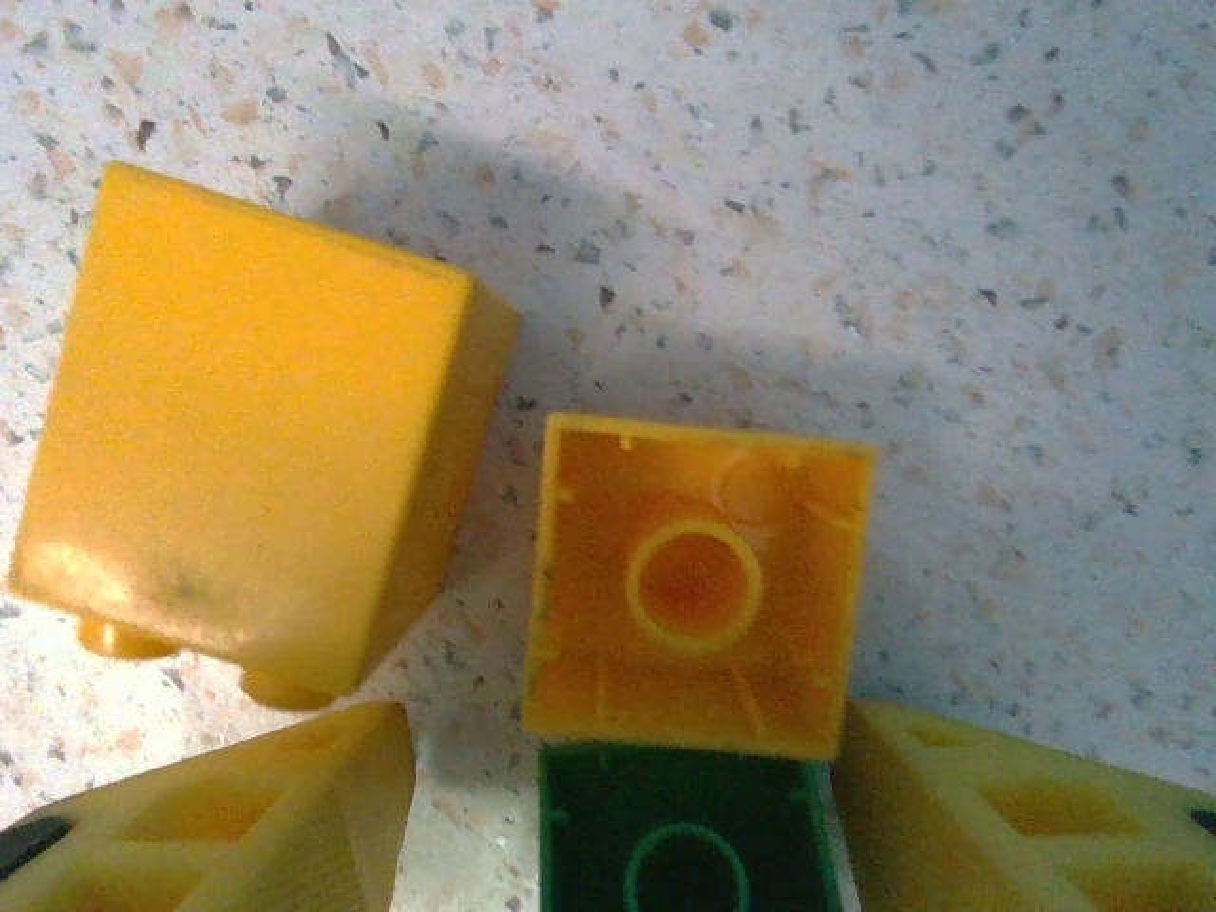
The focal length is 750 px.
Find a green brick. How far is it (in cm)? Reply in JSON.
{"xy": [741, 806], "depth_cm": 8.5}
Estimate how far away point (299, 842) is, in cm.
6.3
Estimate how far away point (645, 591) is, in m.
0.077
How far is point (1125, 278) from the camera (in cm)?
9.0
